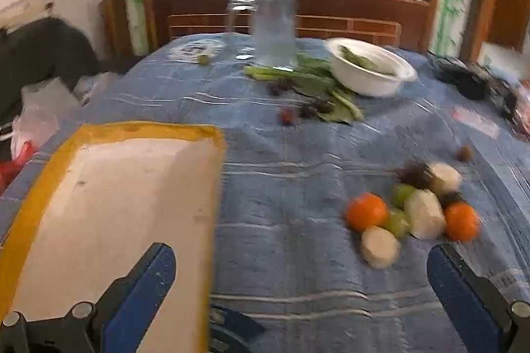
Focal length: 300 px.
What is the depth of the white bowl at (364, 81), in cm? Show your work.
Real size ≈ 12.5 cm
Edges: (328, 57), (407, 82)
Size in the image = √((407 - 328)² + (82 - 57)²) = 83 px
Depth = focal length × real size / size in the image = 300 × 12.5 / 83 = 45.2 cm
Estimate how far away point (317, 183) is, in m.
0.296
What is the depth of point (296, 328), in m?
0.185
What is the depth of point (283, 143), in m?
0.349
